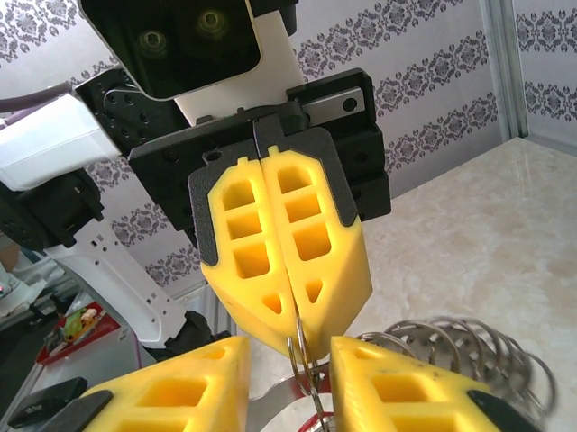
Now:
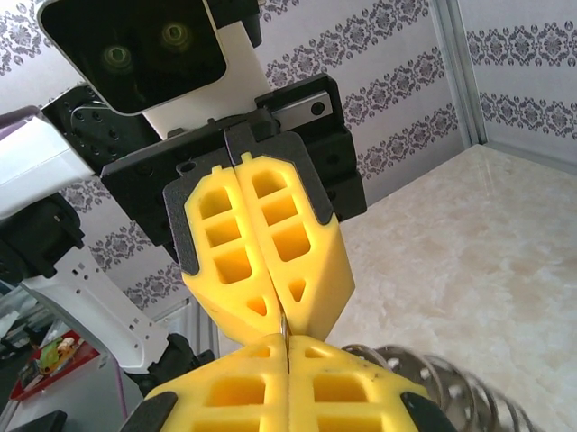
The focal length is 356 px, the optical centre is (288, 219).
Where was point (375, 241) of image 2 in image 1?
[401, 233]
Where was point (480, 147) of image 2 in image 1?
[521, 140]
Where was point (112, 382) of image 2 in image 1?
[130, 355]
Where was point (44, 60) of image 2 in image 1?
[78, 32]
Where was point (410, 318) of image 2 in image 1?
[435, 313]
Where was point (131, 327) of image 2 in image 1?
[148, 301]
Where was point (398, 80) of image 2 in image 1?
[437, 66]
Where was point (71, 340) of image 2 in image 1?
[94, 311]
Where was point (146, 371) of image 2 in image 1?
[163, 345]
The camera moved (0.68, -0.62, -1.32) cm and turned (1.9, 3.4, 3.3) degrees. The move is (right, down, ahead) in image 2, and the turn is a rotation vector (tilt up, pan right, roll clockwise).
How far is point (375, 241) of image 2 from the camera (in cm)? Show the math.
Match in image 1: (401, 233)
Lens distortion: small
Corrected for the turn = (401, 233) rotated by (-1.9, -3.4, -3.3) degrees = (379, 239)
Parallax in x = 379 − 375 = 4 px, too small to triangulate
Depth by eye ≈ 71.1 cm
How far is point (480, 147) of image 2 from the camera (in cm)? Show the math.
Match in image 1: (521, 140)
Lens distortion: small
Corrected for the turn = (521, 140) rotated by (-1.9, -3.4, -3.3) degrees = (486, 143)
Parallax in x = 486 − 480 = 6 px, too small to triangulate
Depth by eye ≈ 80.3 cm
